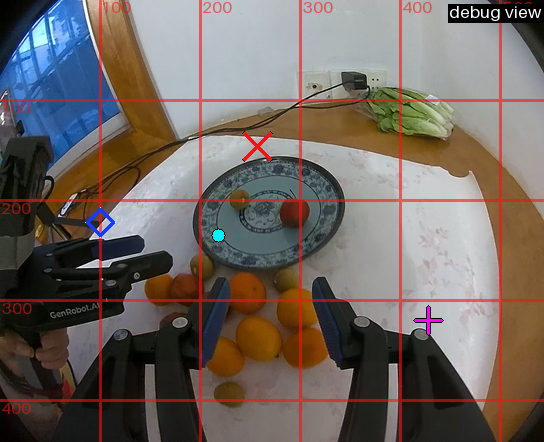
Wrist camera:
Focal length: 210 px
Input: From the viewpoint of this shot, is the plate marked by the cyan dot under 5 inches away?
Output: No.
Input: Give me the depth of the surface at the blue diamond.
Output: Roughly 12.4 inches.
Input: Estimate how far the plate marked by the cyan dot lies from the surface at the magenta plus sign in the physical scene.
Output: Roughly 9.4 inches.
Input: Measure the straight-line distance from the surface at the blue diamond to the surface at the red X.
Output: Roughly 13.6 inches.
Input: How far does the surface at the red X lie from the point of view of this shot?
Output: Roughly 14.4 inches.
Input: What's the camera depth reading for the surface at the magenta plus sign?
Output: Roughly 5.4 inches.
